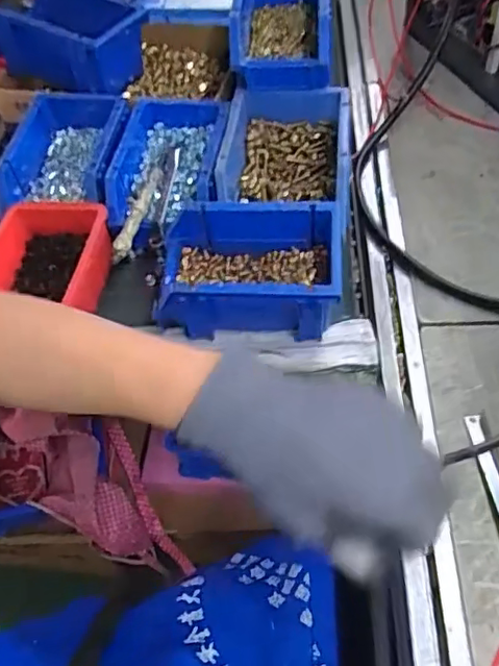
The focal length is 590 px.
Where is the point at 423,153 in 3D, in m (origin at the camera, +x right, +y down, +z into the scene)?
(0.213, -0.210, 0.724)

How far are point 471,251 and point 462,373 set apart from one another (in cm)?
15.7

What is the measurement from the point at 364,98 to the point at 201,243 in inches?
15.96

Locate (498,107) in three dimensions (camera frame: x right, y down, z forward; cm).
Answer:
(31.8, -27.8, 76.0)

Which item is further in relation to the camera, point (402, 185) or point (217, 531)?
point (217, 531)

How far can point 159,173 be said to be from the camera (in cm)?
63.0

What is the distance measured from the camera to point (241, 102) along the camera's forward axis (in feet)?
2.14

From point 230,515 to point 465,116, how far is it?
601 mm

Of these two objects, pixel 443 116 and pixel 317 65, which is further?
pixel 443 116

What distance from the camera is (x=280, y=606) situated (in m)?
0.53

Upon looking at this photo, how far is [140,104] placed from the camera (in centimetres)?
66.8

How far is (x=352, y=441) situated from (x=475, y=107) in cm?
62.4

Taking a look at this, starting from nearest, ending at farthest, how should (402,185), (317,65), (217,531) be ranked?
(317,65) < (402,185) < (217,531)

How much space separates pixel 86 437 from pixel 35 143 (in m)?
0.35

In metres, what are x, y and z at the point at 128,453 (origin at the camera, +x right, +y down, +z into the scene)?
(-0.169, 0.179, 0.851)

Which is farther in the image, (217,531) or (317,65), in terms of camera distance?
(217,531)

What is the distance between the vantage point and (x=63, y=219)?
59.0 centimetres

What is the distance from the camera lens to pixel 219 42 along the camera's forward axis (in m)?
0.79

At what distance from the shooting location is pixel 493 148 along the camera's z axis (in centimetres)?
72.0

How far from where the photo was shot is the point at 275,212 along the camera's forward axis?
528 millimetres

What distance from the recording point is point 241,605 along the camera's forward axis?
0.53m

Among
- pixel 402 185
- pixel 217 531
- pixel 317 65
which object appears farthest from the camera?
pixel 217 531

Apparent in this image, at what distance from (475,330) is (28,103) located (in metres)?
0.53
